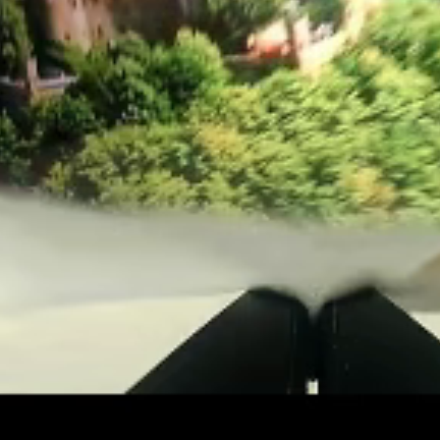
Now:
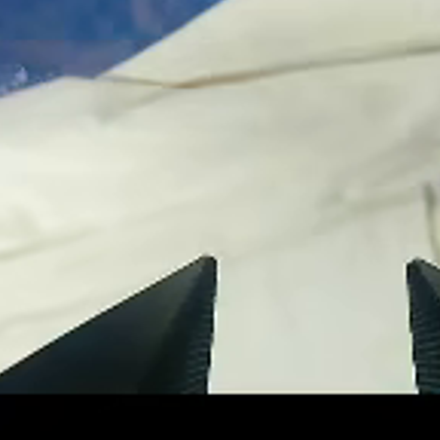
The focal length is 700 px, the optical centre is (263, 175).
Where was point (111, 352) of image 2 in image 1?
on the gripper
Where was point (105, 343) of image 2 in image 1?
on the gripper
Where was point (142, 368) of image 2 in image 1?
on the gripper
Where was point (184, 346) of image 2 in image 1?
on the gripper
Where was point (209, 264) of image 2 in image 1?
on the gripper
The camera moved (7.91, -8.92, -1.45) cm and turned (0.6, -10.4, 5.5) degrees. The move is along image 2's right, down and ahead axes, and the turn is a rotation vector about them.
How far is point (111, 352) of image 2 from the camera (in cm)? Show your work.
Match in image 1: it moves with the camera, so can't triangulate
Estimated depth ≈ 11.1 cm
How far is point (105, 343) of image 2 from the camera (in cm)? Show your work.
Match in image 1: it moves with the camera, so can't triangulate
Estimated depth ≈ 11.4 cm
